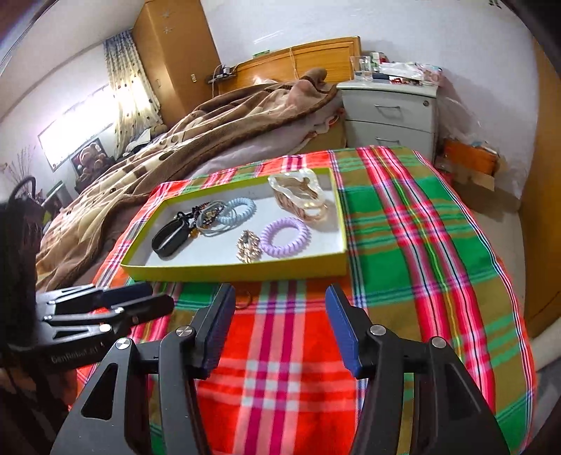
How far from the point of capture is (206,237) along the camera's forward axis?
0.27 metres

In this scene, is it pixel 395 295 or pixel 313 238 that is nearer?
pixel 395 295

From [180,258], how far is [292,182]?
0.17m

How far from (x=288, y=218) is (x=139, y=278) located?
0.21 m

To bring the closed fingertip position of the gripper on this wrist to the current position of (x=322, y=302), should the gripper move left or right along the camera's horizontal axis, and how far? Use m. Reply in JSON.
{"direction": "right", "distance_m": 0.036}

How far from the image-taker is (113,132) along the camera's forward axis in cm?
165.7

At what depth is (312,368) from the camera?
13.7 centimetres

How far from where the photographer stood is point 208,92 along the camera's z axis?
1.67m

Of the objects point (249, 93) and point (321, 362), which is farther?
point (249, 93)

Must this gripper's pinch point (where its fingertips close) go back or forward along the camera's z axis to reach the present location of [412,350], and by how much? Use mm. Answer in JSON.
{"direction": "back", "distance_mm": 65}

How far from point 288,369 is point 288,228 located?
15.4 centimetres

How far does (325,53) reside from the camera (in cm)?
90.7

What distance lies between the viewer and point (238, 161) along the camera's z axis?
1.979 ft

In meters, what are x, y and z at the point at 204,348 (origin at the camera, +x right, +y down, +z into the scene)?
(-0.028, 0.043, 0.070)

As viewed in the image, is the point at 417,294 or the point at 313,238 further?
the point at 313,238

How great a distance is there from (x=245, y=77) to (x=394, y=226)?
185.3 centimetres

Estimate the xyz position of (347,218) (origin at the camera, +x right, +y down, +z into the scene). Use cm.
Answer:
(8.0, -2.0, 24.4)

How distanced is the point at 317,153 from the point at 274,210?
0.17 meters

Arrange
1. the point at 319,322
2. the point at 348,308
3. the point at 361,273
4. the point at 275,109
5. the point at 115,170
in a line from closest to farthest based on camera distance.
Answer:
the point at 348,308 → the point at 319,322 → the point at 361,273 → the point at 275,109 → the point at 115,170

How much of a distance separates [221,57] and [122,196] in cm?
194.4

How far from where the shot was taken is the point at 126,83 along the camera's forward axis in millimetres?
1514

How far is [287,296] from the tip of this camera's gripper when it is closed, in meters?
0.06

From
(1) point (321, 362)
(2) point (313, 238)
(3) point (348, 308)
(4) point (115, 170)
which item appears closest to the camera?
(3) point (348, 308)

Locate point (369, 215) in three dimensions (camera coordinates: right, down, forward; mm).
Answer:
(105, -23, 237)

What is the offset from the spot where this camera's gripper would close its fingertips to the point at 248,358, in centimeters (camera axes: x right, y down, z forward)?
(-2.6, 6.4, 2.3)

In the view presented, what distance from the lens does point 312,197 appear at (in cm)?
24.0

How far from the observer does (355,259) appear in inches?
7.85
